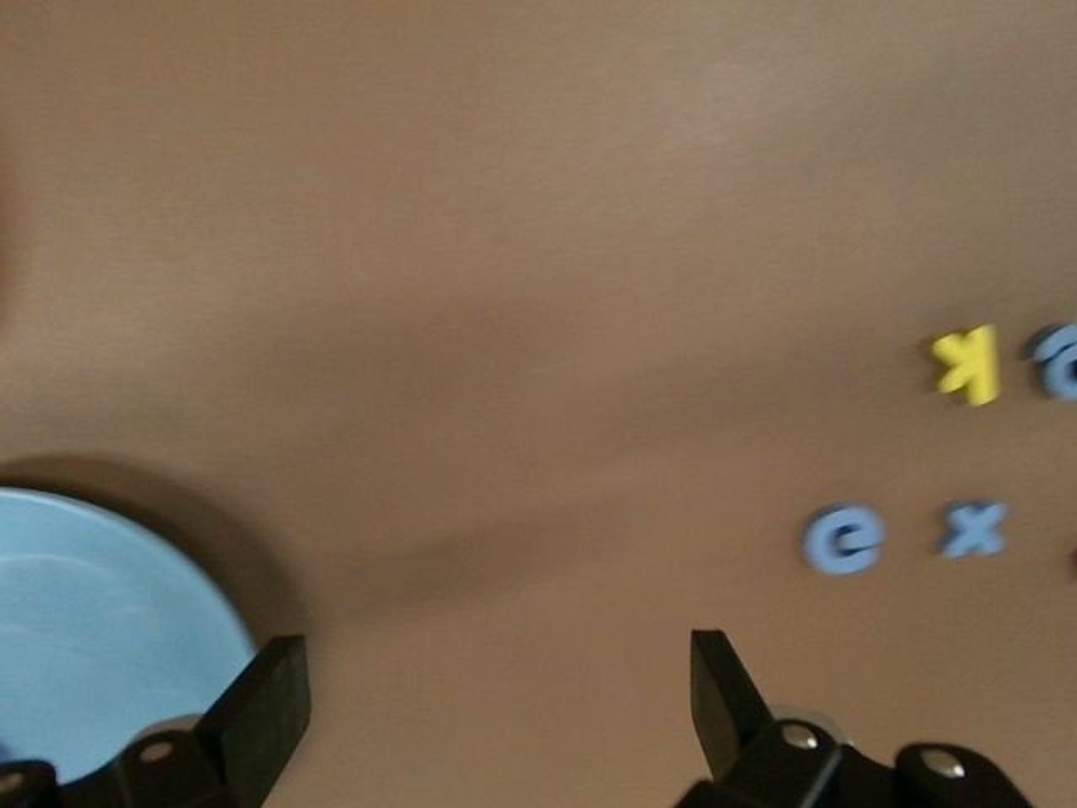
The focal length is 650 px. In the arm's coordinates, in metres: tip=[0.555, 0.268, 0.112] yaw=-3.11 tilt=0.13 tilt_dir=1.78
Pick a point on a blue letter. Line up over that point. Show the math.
Blue letter: at (843, 534)
Where the gripper would land: (507, 480)
Gap right in the image ≈ 0.148 m
Gap up in the image ≈ -0.028 m
Image right, in the arm's axes = (cos(yaw), sin(yaw)) = (cos(-3.11), sin(-3.11)) = (-1.000, -0.032)
Image up, in the arm's axes = (-sin(yaw), cos(yaw)) = (0.032, -1.000)
Move = gap right * image right + gap up * image up = 0.148 * (-1.000, -0.032) + (-0.028) * (0.032, -1.000) = (-0.149, 0.023) m
New position = tip + move = (0.555, 0.268) + (-0.149, 0.023) = (0.406, 0.291) m
Distance to move = sqrt((-0.149)^2 + 0.023^2) = 0.151 m
Lined up before moving (within 0.02 m)? 0.151 >= 0.02, so no
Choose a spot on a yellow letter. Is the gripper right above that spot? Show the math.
Yellow letter: at (970, 357)
Where the gripper would land: (507, 480)
Gap right in the image ≈ 0.193 m
Gap up in the image ≈ 0.052 m
Image right, in the arm's axes = (cos(yaw), sin(yaw)) = (cos(-3.11), sin(-3.11)) = (-1.000, -0.032)
Image up, in the arm's axes = (-sin(yaw), cos(yaw)) = (0.032, -1.000)
Move = gap right * image right + gap up * image up = 0.193 * (-1.000, -0.032) + 0.052 * (0.032, -1.000) = (-0.191, -0.058) m
New position = tip + move = (0.555, 0.268) + (-0.191, -0.058) = (0.364, 0.210) m
Distance to move = sqrt((-0.191)^2 + (-0.058)^2) = 0.200 m
Lined up (within 0.02 m)? 0.200 >= 0.02, so no
